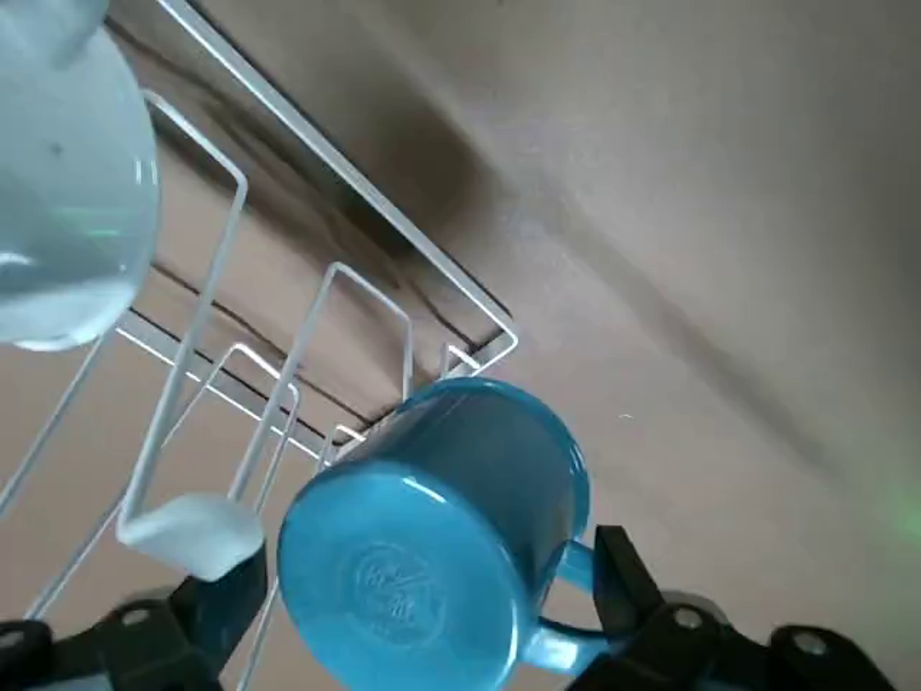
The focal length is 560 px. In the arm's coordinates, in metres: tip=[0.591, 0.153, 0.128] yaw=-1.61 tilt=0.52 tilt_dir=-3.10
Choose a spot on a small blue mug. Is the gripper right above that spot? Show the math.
Small blue mug: pixel (432, 540)
Where the gripper would land: (433, 534)
Gap right in the picture ≈ 0.002 m
Gap up in the picture ≈ 0.027 m
Picture right, in the arm's axes = (cos(yaw), sin(yaw)) = (cos(-1.61), sin(-1.61)) = (-0.039, -0.999)
Picture up, in the arm's axes = (-sin(yaw), cos(yaw)) = (0.999, -0.039)
Move = gap right * picture right + gap up * picture up = 0.002 * (-0.039, -0.999) + 0.027 * (0.999, -0.039) = (0.027, -0.003) m
New position = tip + move = (0.591, 0.153) + (0.027, -0.003) = (0.618, 0.150) m
Distance to move = sqrt(0.027^2 + (-0.003)^2) = 0.027 m
Lined up (within 0.02 m)? 0.027 >= 0.02, so no
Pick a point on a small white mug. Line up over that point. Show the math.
Small white mug: pixel (64, 202)
Where the gripper would land: (433, 534)
Gap right in the picture ≈ -0.059 m
Gap up in the picture ≈ 0.099 m
Picture right, in the arm's axes = (cos(yaw), sin(yaw)) = (cos(-1.61), sin(-1.61)) = (-0.039, -0.999)
Picture up, in the arm's axes = (-sin(yaw), cos(yaw)) = (0.999, -0.039)
Move = gap right * picture right + gap up * picture up = -0.059 * (-0.039, -0.999) + 0.099 * (0.999, -0.039) = (0.101, 0.055) m
New position = tip + move = (0.591, 0.153) + (0.101, 0.055) = (0.692, 0.208) m
Distance to move = sqrt(0.101^2 + 0.055^2) = 0.115 m
Lined up before the move (within 0.02 m)? 0.115 >= 0.02, so no
